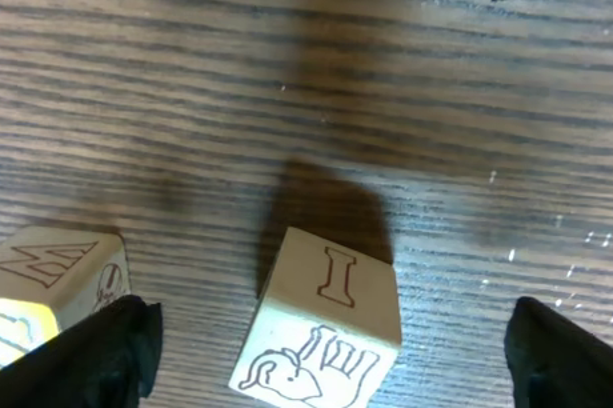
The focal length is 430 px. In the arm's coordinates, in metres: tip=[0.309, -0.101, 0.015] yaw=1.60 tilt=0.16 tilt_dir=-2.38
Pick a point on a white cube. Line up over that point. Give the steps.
White cube: pixel (323, 343)
Going straight down, the gripper lands at: (312, 321)
Error right in the image ≈ 0.003 m
Error up in the image ≈ -0.001 m
Image right, in the arm's axes = (cos(yaw), sin(yaw)) = (cos(1.60), sin(1.60)) = (-0.029, 1.000)
Image up, in the arm's axes = (-sin(yaw), cos(yaw)) = (-1.000, -0.029)
Move = error right × image right + error up × image up = 0.003 × (-0.029, 1.000) + (-0.001) × (-1.000, -0.029) = (0.001, 0.003) m
New position = tip + move = (0.309, -0.101) + (0.001, 0.003) = (0.310, -0.098) m
Length of the move = √(0.001² + 0.003²) = 0.003 m
Lined up already (within 0.02 m)? 0.003 < 0.02, so yes
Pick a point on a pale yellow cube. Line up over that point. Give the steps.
Pale yellow cube: pixel (53, 274)
Going straight down, the gripper lands at: (312, 321)
Error right in the image ≈ -0.063 m
Error up in the image ≈ 0.005 m
Image right, in the arm's axes = (cos(yaw), sin(yaw)) = (cos(1.60), sin(1.60)) = (-0.029, 1.000)
Image up, in the arm's axes = (-sin(yaw), cos(yaw)) = (-1.000, -0.029)
Move = error right × image right + error up × image up = -0.063 × (-0.029, 1.000) + 0.005 × (-1.000, -0.029) = (-0.003, -0.063) m
New position = tip + move = (0.309, -0.101) + (-0.003, -0.063) = (0.306, -0.164) m
Length of the move = √((-0.003)² + (-0.063)²) = 0.063 m
Lined up already (within 0.02 m)? 0.063 ≥ 0.02, so no
